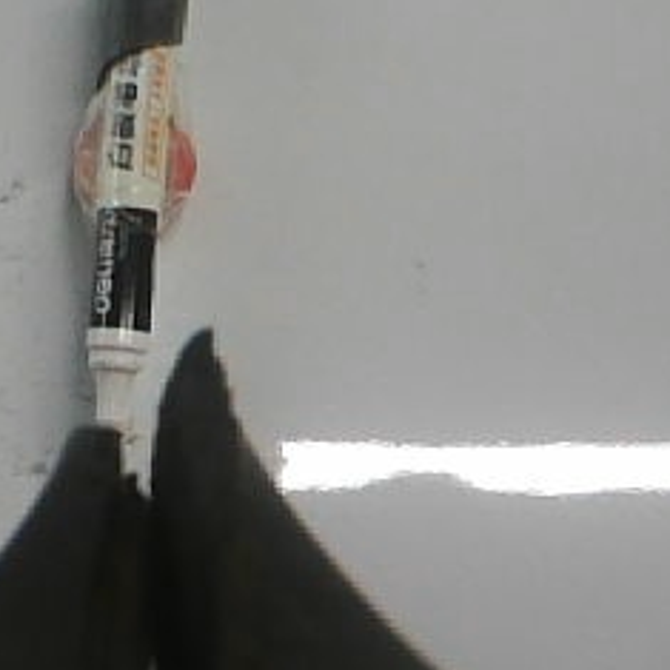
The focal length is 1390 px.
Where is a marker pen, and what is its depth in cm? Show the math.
Location: (138, 161)
Endpoints: (75, 155), (192, 155)
Size in pixels = 192 − 75 = 117 px
Real size ≈ 2.8 cm
Depth = focal length × real size / size in pixels = 1390 × 2.8 / 117 = 33.3 cm
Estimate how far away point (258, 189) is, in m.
0.348
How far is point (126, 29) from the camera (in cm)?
32.9
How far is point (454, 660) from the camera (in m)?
0.322
